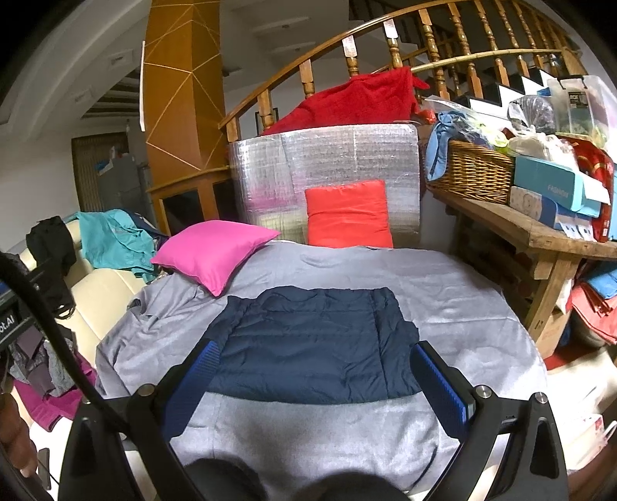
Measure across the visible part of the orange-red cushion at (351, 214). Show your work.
Actual size ≈ 38.2 cm
Edges: (307, 217), (388, 213)
Apparent size = sqrt((388 - 307)^2 + (217 - 213)^2) = 81 px
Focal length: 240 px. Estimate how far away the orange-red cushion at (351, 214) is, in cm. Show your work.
Distance from the camera = focal length * actual size / apparent size = 240 * 38.2 / 81 = 113.2 cm
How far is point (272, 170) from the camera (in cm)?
113.4
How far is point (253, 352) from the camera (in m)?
0.424
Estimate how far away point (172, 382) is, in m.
0.071
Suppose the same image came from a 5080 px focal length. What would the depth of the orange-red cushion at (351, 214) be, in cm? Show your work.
Distance from the camera = focal length * actual size / apparent size = 5080 * 38.2 / 81 = 2395.8 cm
